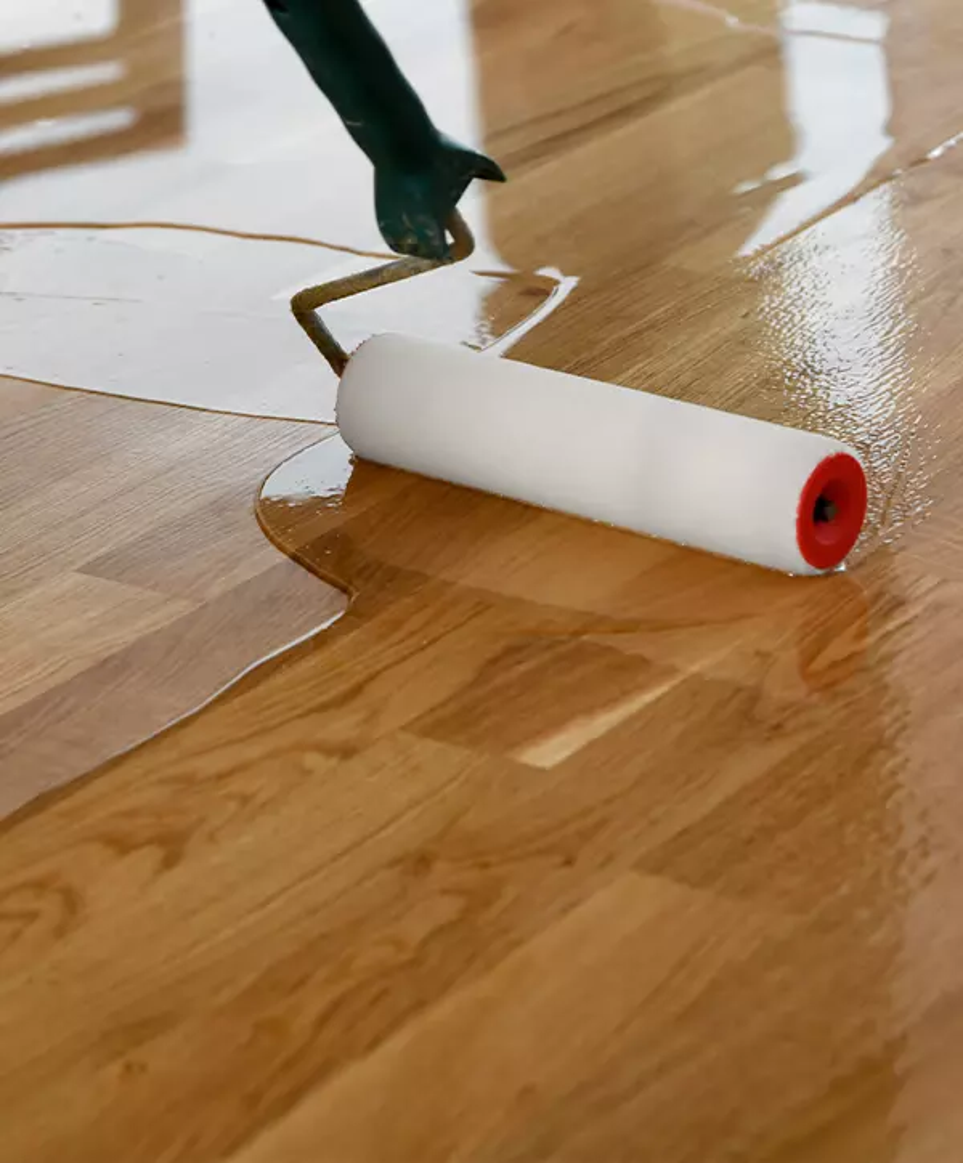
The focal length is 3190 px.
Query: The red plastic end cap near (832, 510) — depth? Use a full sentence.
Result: The camera sees the red plastic end cap near (832, 510) at a depth of 1.28 m.
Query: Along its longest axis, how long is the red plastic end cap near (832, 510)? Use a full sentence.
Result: The longest measurement of the red plastic end cap near (832, 510) is around 0.05 m.
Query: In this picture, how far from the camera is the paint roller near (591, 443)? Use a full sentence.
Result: The camera is separated from the paint roller near (591, 443) by 1.31 m.
